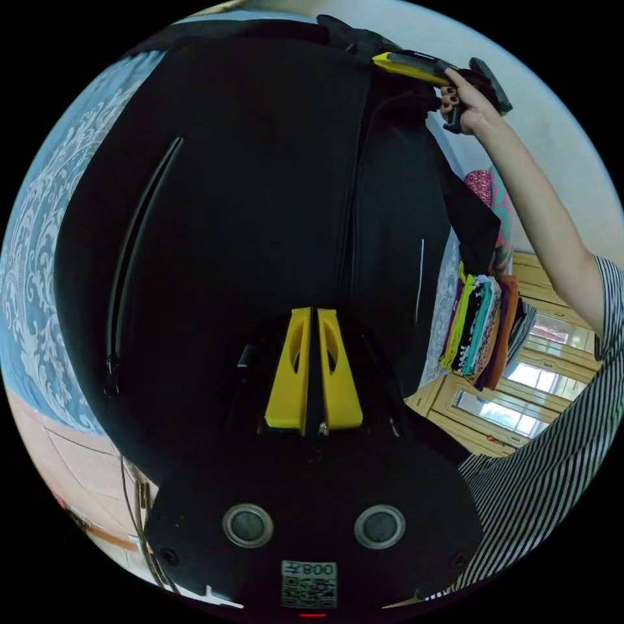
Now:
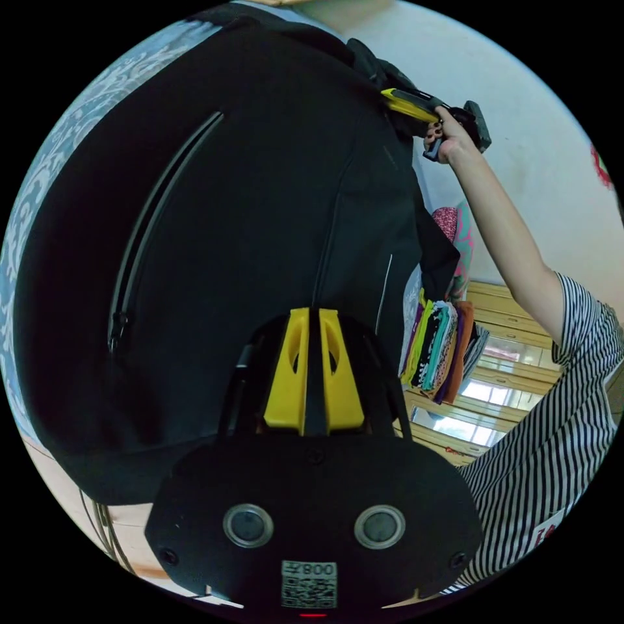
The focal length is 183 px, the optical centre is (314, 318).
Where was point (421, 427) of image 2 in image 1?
[466, 412]
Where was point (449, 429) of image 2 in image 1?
[496, 415]
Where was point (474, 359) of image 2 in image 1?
[521, 339]
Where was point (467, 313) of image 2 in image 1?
[511, 289]
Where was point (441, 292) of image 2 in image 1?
[483, 265]
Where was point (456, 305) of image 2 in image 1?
[500, 280]
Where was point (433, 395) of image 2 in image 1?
[474, 380]
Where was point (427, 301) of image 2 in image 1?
[467, 276]
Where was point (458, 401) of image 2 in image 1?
[504, 386]
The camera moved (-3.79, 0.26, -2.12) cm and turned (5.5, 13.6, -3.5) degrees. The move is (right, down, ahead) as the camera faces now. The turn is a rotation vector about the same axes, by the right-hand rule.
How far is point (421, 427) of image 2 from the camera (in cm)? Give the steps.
Match in image 1: (466, 412)
Lens distortion: too large to triangulate
Depth: about 139.0 cm
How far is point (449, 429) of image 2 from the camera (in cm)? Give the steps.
Match in image 1: (496, 415)
Lens distortion: too large to triangulate
Depth: about 119.6 cm
